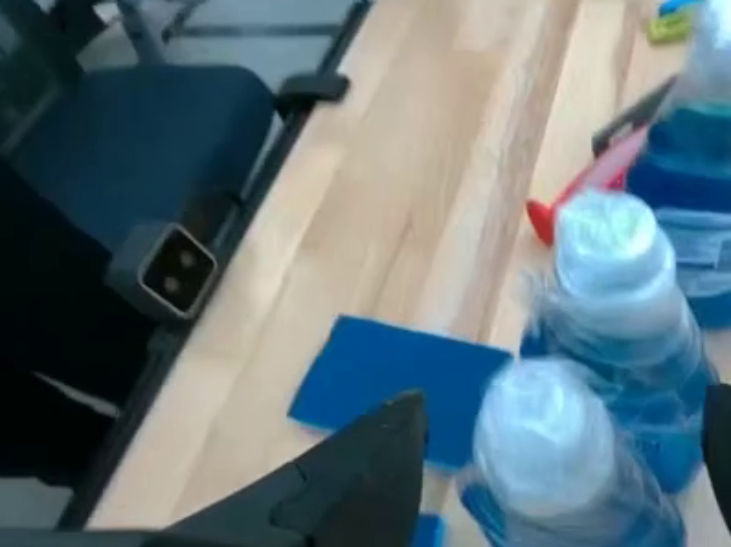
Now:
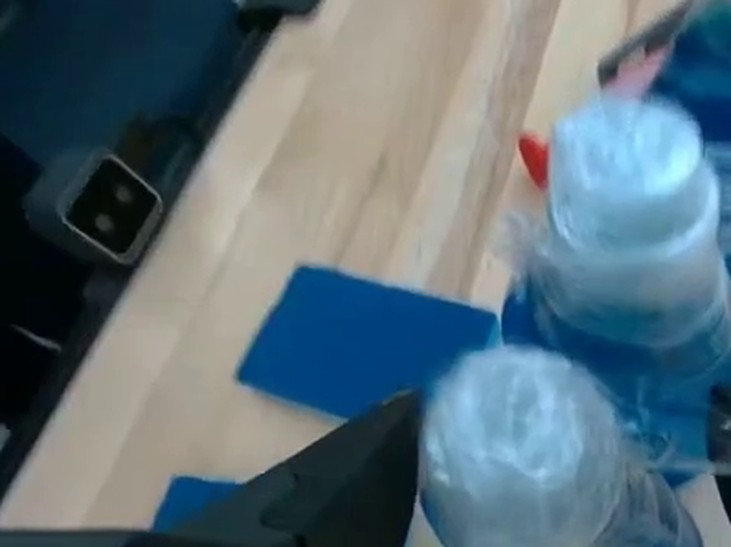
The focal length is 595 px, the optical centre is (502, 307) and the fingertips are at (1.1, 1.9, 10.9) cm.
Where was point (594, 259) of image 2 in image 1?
[588, 303]
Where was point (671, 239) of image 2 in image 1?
[642, 287]
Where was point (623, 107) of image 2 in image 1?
[603, 199]
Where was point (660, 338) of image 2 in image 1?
[641, 360]
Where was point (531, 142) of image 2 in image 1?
[537, 206]
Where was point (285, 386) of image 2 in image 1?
[332, 420]
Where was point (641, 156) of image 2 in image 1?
[616, 232]
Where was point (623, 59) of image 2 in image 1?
[613, 134]
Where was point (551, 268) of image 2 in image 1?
[558, 310]
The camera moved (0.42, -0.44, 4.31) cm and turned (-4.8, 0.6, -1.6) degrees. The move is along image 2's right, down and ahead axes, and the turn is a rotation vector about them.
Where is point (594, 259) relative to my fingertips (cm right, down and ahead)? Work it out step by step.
Match in image 1: (588, 303)
Lens distortion: small
Without the rotation = (588, 303) rotated by (4.8, -0.6, 1.6) degrees = (583, 255)
Disparity in x = 583 - 594 = -11 px
Pixels from centre = 583 - 502 = 81 px
Depth = (focal length × move right - pixels from centre × move ahead) / disparity = (595 × 0.42 - 81 × 4.31) / (-11) = (249.9 - 349.11) / (-11) = -99.21 / (-11) = 9.0 cm
Right of the camera = (x - centre x) × depth / focal length = (594 - 502) × 9.0 / 595 = 1.4 cm
Down from the camera = (y - centre y) × depth / focal length = (259 - 307) × 9.0 / 595 = -0.7 cm
From the fingertips = (right, down, depth) - fingertips = (1.4, -0.7, 9.0) - (1.1, 1.9, 10.9) = (0.3, -2.6, -1.9) cm
Would the fingertips close on that exact spot? no
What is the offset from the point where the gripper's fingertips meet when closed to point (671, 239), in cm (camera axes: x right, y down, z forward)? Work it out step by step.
Match in image 1: (642, 287)
Lens distortion: small
Without the rotation = (642, 287) rotated by (4.8, -0.6, 1.6) degrees = (637, 241)
Disparity in x = 637 - 671 = -34 px
Pixels from centre = 637 - 502 = 135 px
Depth = (focal length × move right - pixels from centre × move ahead) / disparity = (595 × 0.42 - 135 × 4.31) / (-34) = (249.9 - 581.85) / (-34) = -331.95 / (-34) = 9.8 cm
Right of the camera = (x - centre x) × depth / focal length = (671 - 502) × 9.8 / 595 = 2.8 cm
Down from the camera = (y - centre y) × depth / focal length = (239 - 307) × 9.8 / 595 = -1.1 cm
From the fingertips = (right, down, depth) - fingertips = (2.8, -1.1, 9.8) - (1.1, 1.9, 10.9) = (1.7, -3.0, -1.1) cm
Would the fingertips close on that exact spot? no
